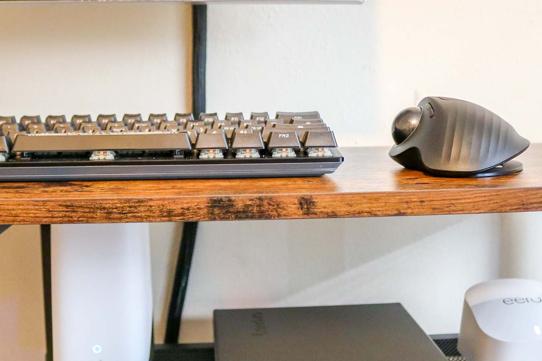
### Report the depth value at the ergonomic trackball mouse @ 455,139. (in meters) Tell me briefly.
About 0.628 meters.

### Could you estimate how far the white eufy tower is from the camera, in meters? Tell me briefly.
0.735 meters or so.

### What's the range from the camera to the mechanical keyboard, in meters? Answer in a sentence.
The mechanical keyboard sits about 0.617 meters away.

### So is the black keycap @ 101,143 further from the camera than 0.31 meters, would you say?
Yes

